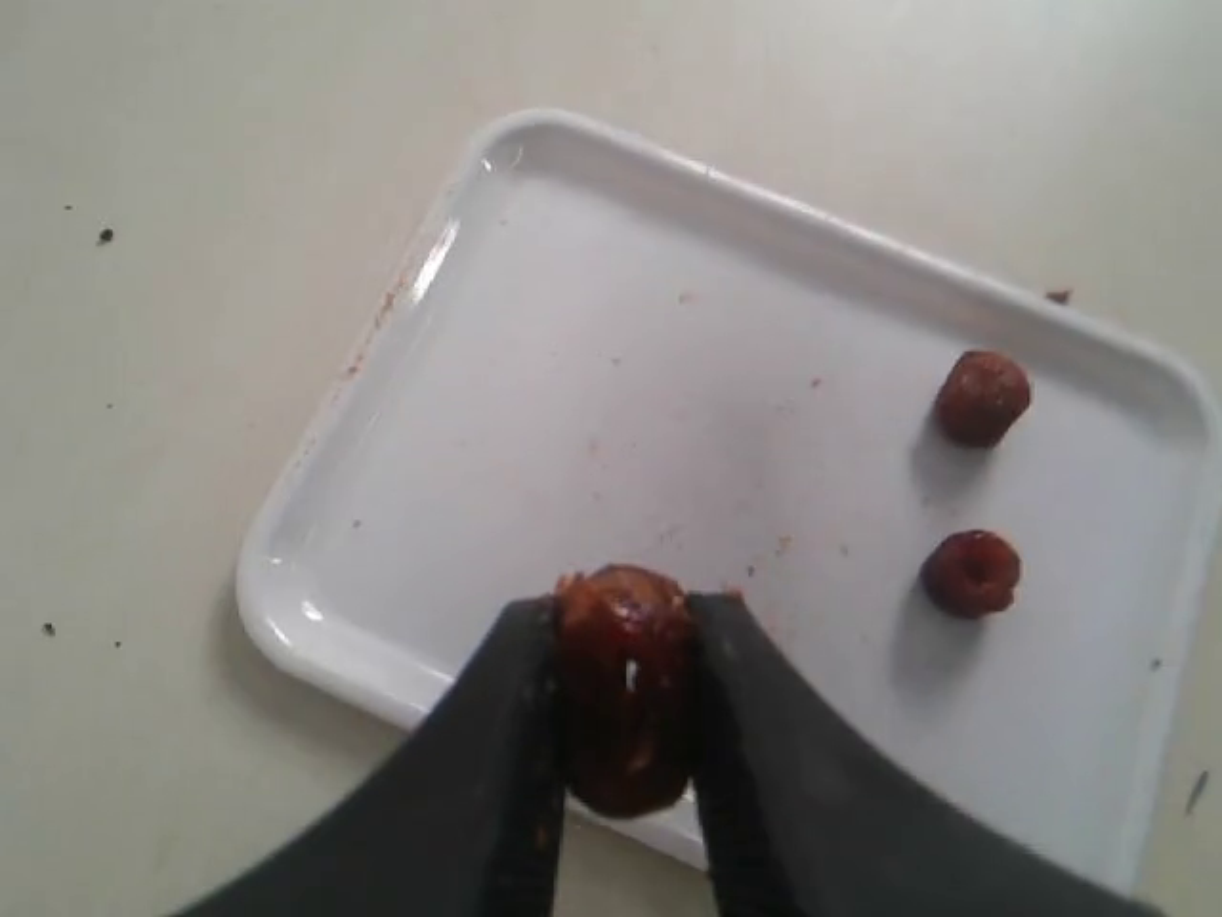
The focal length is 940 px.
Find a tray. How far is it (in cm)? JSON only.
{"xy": [631, 354], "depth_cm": 30.3}
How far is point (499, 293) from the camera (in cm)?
30.7
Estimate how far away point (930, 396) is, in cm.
30.4
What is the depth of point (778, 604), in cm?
28.0
